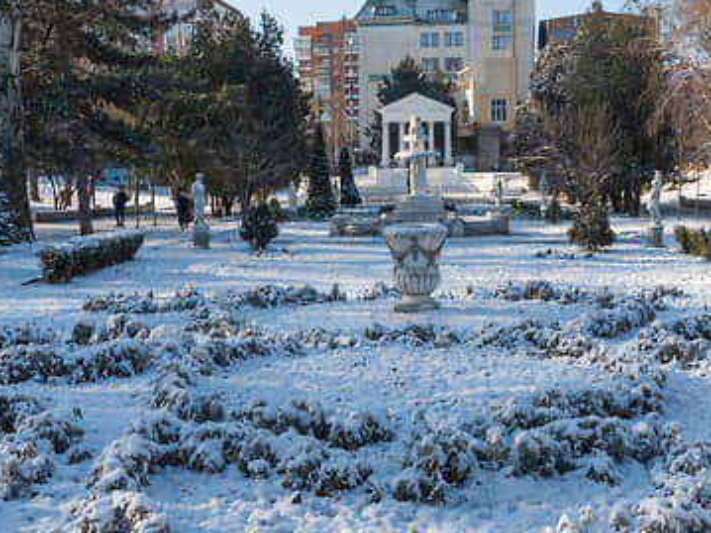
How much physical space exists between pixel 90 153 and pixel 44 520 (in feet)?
67.6

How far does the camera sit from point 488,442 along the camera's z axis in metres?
5.75

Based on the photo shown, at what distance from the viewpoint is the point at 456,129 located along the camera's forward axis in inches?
2543

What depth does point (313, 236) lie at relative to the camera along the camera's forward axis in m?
25.3

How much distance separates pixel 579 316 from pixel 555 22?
72.0m

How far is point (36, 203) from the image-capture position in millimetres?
48491

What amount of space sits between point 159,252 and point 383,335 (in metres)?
12.6

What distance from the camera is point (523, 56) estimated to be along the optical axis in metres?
69.8

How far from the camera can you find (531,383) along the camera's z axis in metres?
7.29

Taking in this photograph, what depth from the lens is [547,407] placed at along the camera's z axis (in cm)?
640

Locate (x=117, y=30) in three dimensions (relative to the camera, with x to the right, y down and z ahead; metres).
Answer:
(-6.81, -6.82, 24.55)

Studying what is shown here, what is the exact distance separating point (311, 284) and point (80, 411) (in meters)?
7.54

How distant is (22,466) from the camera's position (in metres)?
5.59

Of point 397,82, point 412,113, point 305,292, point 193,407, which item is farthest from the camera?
point 397,82

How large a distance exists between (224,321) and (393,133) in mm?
51624

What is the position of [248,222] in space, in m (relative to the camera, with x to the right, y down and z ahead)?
(-2.57, -1.07, 20.56)

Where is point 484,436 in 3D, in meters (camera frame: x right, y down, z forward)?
(0.95, 1.24, 5.98)

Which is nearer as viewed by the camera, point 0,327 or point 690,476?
point 690,476

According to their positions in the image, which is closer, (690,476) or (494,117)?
(690,476)

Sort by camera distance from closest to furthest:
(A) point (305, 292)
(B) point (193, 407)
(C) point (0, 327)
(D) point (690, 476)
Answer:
1. (D) point (690, 476)
2. (B) point (193, 407)
3. (C) point (0, 327)
4. (A) point (305, 292)

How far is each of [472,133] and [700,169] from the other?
25930mm

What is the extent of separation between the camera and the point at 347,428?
19.7ft

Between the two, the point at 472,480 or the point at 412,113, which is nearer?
the point at 472,480
